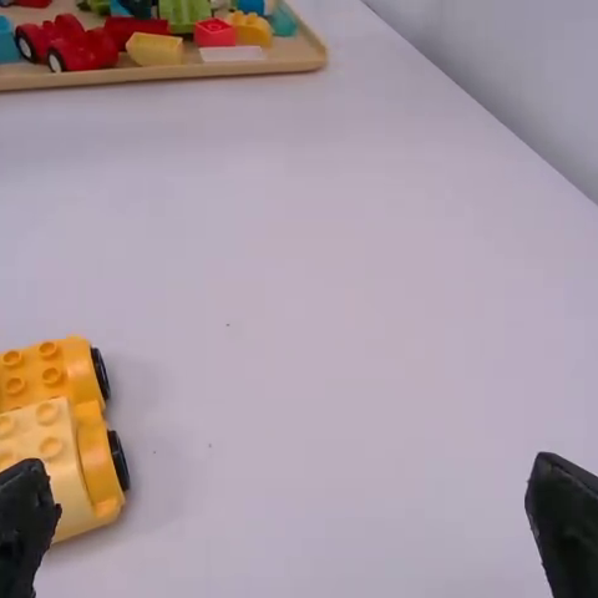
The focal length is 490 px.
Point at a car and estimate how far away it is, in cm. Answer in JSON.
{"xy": [59, 44], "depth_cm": 43.9}
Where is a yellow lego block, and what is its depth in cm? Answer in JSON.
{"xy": [148, 49], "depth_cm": 46.5}
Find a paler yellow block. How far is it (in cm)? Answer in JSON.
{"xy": [18, 411], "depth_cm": 19.7}
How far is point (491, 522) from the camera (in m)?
0.222
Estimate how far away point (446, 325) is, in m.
0.298
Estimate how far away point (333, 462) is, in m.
0.235
